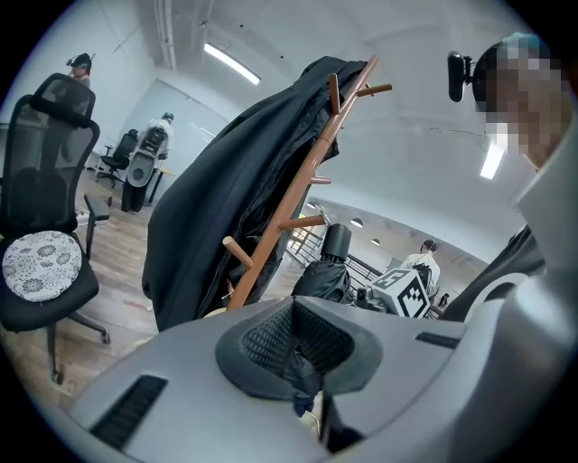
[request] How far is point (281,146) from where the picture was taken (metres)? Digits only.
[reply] 0.268
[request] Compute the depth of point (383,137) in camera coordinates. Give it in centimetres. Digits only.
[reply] 232.3
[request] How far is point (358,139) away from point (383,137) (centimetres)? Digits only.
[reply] 64.3
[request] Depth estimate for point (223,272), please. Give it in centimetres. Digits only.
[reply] 28.1
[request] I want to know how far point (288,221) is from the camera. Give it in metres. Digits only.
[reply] 0.262
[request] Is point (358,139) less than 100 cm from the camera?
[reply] no
